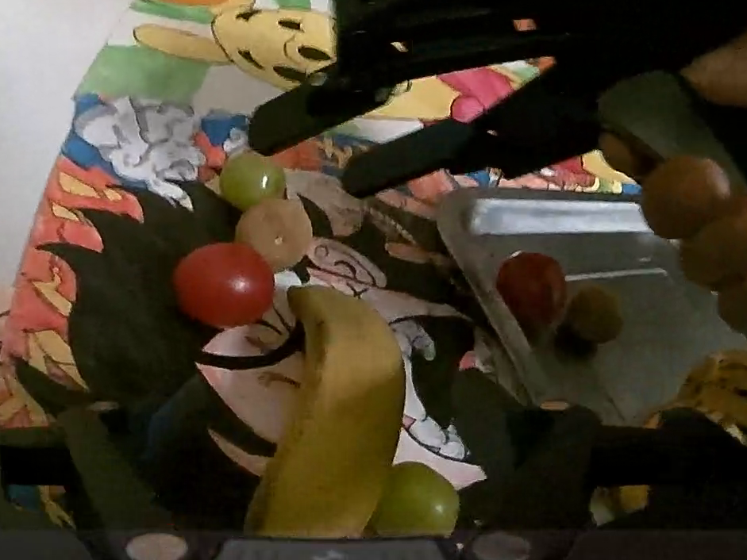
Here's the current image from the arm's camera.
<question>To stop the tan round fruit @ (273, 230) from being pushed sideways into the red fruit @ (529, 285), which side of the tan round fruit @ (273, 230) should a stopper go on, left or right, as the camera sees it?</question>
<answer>Right</answer>
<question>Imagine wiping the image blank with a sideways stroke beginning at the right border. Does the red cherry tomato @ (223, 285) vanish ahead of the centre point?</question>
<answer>No</answer>
